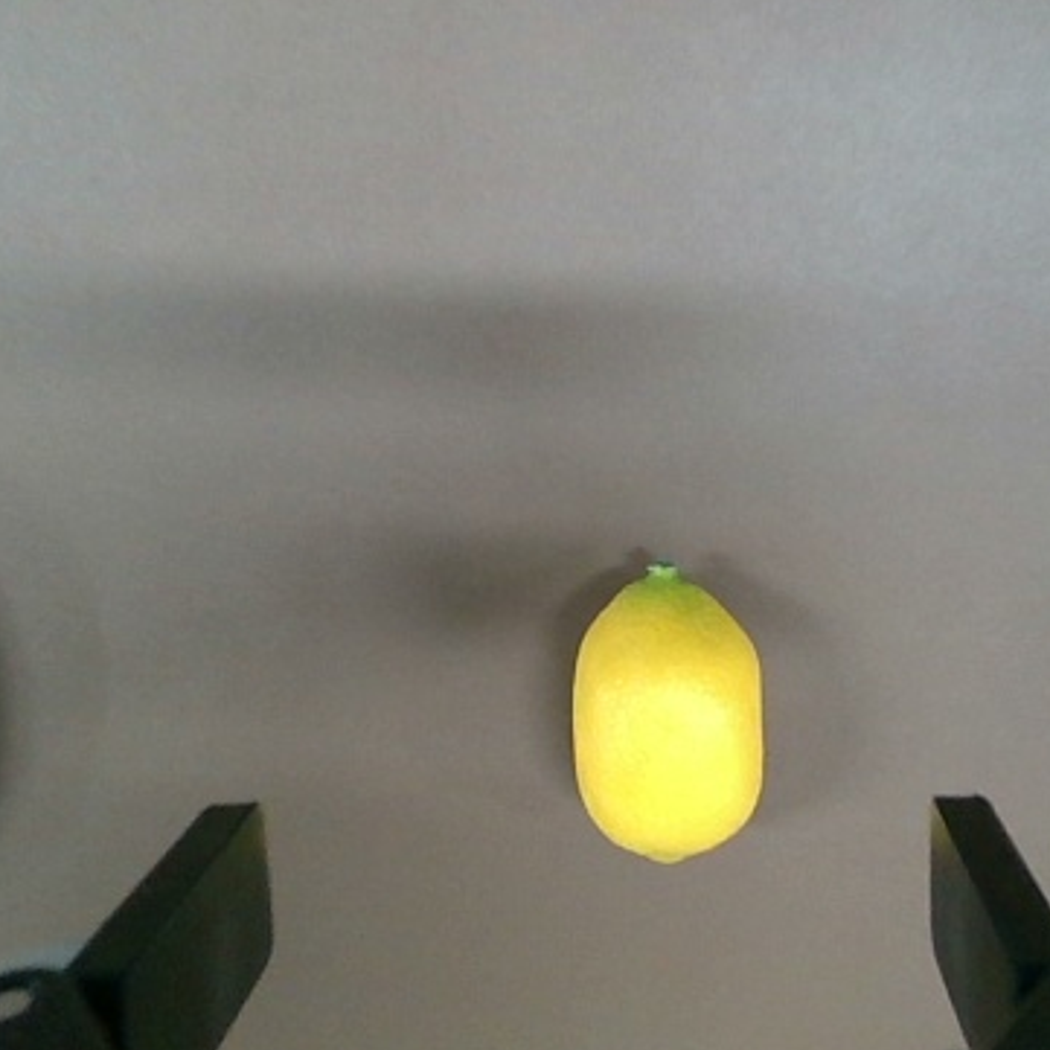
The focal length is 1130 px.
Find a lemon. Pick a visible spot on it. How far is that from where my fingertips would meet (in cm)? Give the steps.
Where the fingertips would meet: pixel (601, 812), depth ≈ 16.4 cm
Lemon: pixel (670, 719), depth ≈ 32.4 cm
Ahead = object depth - fingertip depth = 32.4 - 16.4 = 16.0 cm
Right of the fingertips ≈ 0.9 cm
Down from the fingertips ≈ 3.1 cm
Total distance = √(ahead² + right² + down²) = √(16.0² + 0.9² + 3.1²) = 16.3 cm
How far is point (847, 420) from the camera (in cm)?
36.6
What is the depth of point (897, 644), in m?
0.376
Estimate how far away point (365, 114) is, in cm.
36.0
